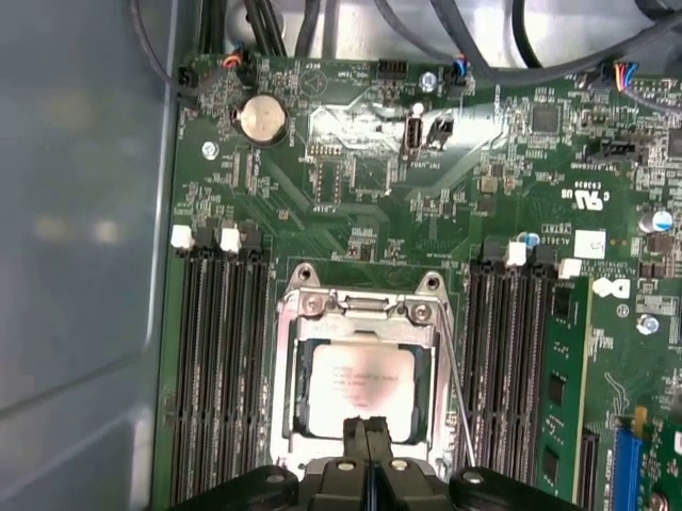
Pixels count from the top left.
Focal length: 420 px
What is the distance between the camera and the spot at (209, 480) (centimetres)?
18.6
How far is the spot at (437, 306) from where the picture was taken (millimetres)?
180
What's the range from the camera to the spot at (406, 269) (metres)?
0.185
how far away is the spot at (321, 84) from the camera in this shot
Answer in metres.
0.187
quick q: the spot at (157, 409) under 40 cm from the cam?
yes
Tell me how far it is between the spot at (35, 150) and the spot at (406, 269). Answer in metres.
0.137
